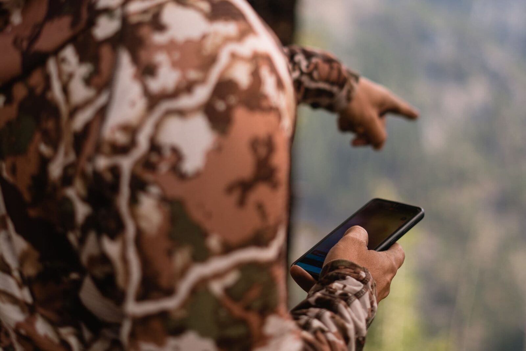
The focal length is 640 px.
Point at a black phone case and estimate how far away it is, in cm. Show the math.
Pixel: (382, 244)
Edges: (290, 265), (424, 213)
Size in pixels = √((424 − 290)² + (265 − 213)²) = 144 px
Real size ≈ 15.7 cm
Distance = focal length × real size / size in pixels = 640 × 15.7 / 144 = 69.8 cm
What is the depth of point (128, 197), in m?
0.466
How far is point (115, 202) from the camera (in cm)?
46.8
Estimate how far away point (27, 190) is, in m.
0.503
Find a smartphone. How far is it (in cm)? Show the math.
Pixel: (376, 228)
Edges: (292, 264), (420, 208)
Size in pixels = √((420 − 292)² + (264 − 208)²) = 140 px
Real size ≈ 16.1 cm
Distance = focal length × real size / size in pixels = 640 × 16.1 / 140 = 73.6 cm
